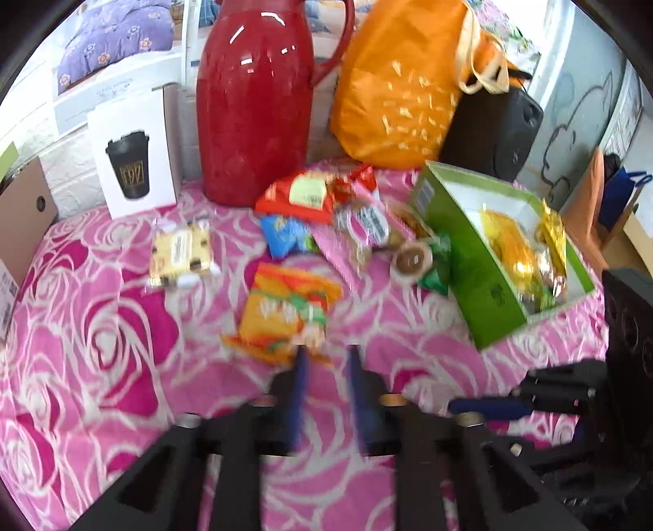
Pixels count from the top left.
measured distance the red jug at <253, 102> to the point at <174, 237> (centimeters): 15
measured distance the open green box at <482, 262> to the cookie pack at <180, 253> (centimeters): 27
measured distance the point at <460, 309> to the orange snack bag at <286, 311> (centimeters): 17
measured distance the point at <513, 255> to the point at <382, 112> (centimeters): 22
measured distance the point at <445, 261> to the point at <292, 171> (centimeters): 20
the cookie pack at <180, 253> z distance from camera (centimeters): 19
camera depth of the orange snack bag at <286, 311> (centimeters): 17
